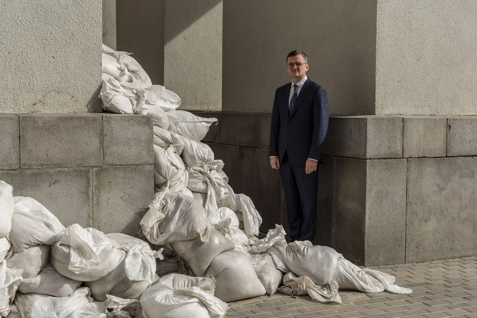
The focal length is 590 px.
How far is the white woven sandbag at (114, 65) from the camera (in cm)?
588.3
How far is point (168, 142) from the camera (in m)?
5.543
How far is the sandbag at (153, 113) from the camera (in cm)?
560.9
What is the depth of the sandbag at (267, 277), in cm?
489.1
